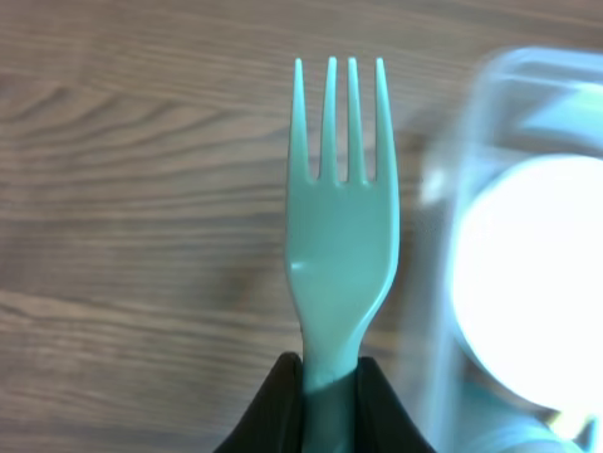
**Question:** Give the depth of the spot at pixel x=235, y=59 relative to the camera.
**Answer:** Estimated at 251mm.

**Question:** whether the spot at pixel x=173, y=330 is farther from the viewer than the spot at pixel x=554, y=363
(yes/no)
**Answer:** yes

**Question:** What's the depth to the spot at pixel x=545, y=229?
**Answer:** It's roughly 185mm from the lens.

